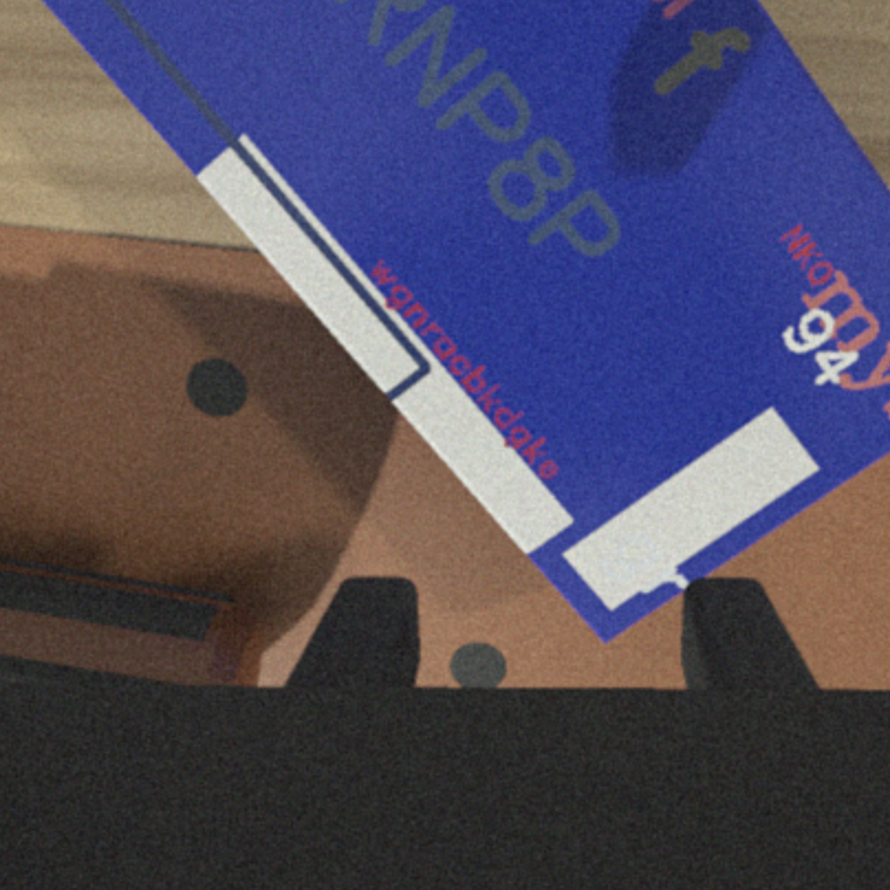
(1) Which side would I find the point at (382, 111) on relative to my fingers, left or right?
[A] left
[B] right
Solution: [A] left
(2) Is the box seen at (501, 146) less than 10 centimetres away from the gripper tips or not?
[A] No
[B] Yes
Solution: [B] Yes
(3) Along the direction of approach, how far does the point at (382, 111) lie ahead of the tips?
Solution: 2.6 centimetres.
